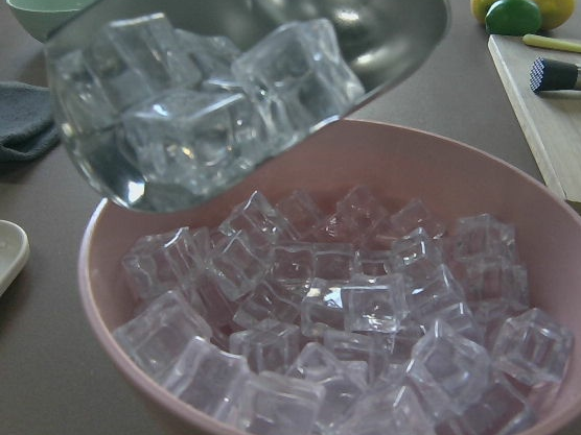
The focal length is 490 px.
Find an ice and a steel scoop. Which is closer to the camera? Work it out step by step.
Ice: pixel (154, 338), depth ≈ 17.1 cm
Steel scoop: pixel (387, 8), depth ≈ 19.9 cm
Comparison: 17.1 < 19.9
Closer: ice
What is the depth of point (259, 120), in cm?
16.1
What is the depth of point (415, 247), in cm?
24.5
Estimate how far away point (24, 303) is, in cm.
28.1
